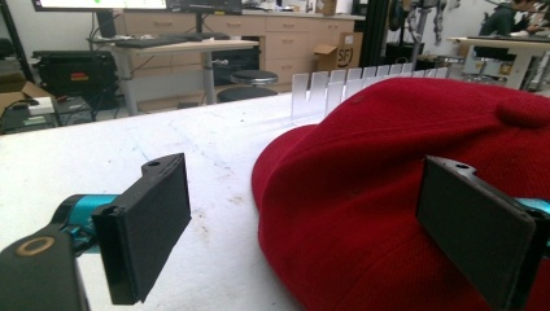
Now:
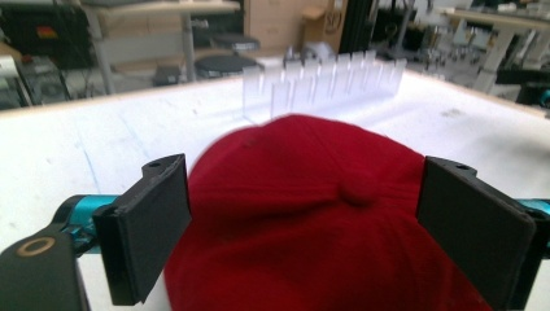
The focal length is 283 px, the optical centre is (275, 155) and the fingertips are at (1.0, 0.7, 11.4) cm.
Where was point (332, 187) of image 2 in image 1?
[488, 116]
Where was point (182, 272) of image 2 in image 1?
[301, 235]
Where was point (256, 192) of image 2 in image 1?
[391, 133]
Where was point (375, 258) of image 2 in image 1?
out of view
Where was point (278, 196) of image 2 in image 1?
[421, 132]
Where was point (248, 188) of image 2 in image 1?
[380, 131]
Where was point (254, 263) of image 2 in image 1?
[404, 206]
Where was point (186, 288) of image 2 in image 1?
[312, 250]
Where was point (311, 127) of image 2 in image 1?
[427, 81]
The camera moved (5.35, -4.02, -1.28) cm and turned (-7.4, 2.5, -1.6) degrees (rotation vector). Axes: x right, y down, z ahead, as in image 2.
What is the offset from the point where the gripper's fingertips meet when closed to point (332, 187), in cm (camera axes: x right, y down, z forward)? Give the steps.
Match in image 1: (488, 116)
Lens distortion: small
With the camera's turn undone = (488, 116) rotated by (7.4, -2.5, 1.6) degrees = (476, 86)
Parallax in x = 476 − 332 = 144 px
Pixels from centre = 476 − 275 = 201 px
Depth = (focal length × move right − pixels from centre × move ahead) / parallax = (283 × 5.35 − 201 × (-1.28)) / 144 = (1514.05 − (-257.28)) / 144 = 1771.33 / 144 = 12.3 cm
Right of the camera = (x − centre x) × depth / focal length = (332 − 275) × 12.3 / 283 = 2.5 cm
Down from the camera = (y − centre y) × depth / focal length = (187 − 155) × 12.3 / 283 = 1.4 cm
From the fingertips = (right, down, depth) − fingertips = (2.5, 1.4, 12.3) − (1.0, 0.7, 11.4) = (1.5, 0.7, 0.9) cm
Between the fingers? maybe
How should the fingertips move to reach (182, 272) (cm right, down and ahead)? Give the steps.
Match in image 1: (301, 235)
Lens distortion: small
With the camera's turn undone = (301, 235) rotated by (7.4, -2.5, 1.6) degrees = (286, 197)
Parallax in x = 286 − 182 = 104 px
Pixels from centre = 286 − 275 = 11 px
Depth = (focal length × move right − pixels from centre × move ahead) / parallax = (283 × 5.35 − 11 × (-1.28)) / 104 = (1514.05 − (-14.08)) / 104 = 1528.13 / 104 = 14.7 cm
Right of the camera = (x − centre x) × depth / focal length = (182 − 275) × 14.7 / 283 = -4.8 cm
Down from the camera = (y − centre y) × depth / focal length = (272 − 155) × 14.7 / 283 = 6.1 cm
From the fingertips = (right, down, depth) − fingertips = (-4.8, 6.1, 14.7) − (1.0, 0.7, 11.4) = (-5.8, 5.4, 3.3) cm
Between the fingers? no
